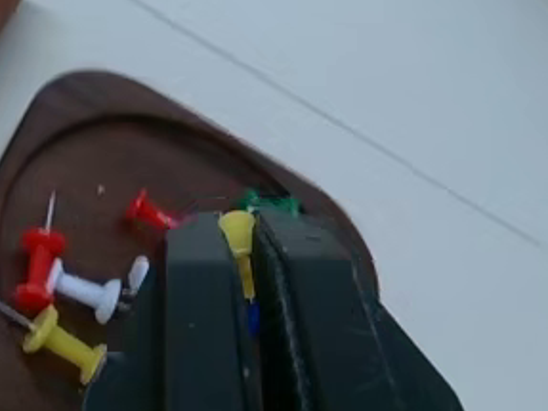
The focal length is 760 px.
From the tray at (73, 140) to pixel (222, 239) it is 8cm.
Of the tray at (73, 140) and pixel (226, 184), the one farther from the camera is pixel (226, 184).
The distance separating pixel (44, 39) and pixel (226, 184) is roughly 5cm.
